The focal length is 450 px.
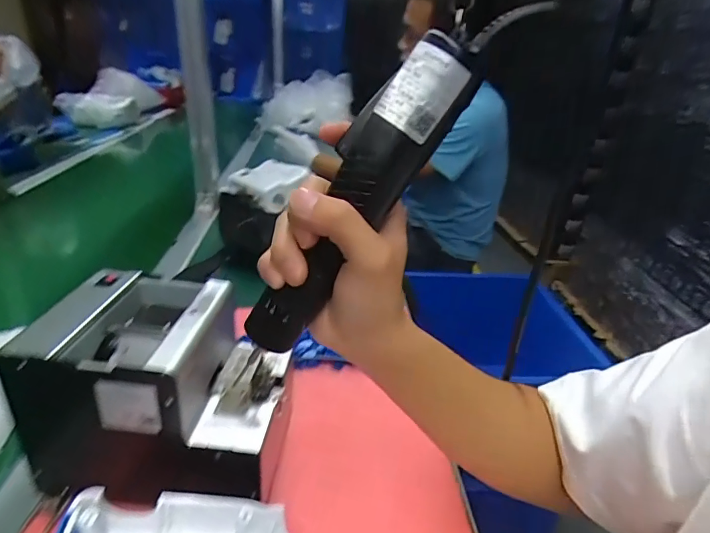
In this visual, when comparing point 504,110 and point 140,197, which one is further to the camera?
point 140,197

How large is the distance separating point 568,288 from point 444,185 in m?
1.341

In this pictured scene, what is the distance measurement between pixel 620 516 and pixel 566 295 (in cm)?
209.6

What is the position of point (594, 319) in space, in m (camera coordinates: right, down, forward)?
(1.153, 0.253, 2.148)

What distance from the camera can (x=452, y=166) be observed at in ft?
3.824

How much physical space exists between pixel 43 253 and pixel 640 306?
223.8 centimetres

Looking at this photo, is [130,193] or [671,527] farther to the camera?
[130,193]

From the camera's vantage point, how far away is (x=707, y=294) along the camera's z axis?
4.654 feet

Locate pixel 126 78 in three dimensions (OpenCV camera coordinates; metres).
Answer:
(-1.125, -0.927, 2.192)

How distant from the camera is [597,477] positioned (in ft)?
0.957

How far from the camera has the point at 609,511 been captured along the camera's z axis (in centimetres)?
29.5

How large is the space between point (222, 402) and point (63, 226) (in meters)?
2.086

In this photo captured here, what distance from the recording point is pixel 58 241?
2035 millimetres

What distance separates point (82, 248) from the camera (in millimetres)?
2126

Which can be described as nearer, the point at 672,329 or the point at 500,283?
the point at 500,283

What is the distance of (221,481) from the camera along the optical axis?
0.405 meters

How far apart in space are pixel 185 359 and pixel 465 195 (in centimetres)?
108.9

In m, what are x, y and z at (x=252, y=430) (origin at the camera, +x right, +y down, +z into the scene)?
(-0.076, 0.121, 0.330)

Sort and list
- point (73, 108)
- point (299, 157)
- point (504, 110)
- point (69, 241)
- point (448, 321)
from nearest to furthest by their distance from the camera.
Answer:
point (504, 110) < point (448, 321) < point (299, 157) < point (73, 108) < point (69, 241)

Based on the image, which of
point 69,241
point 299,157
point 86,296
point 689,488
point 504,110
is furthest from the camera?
point 69,241

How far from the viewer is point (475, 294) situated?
3.924ft

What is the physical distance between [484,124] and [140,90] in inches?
76.53

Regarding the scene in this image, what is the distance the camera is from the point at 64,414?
347mm
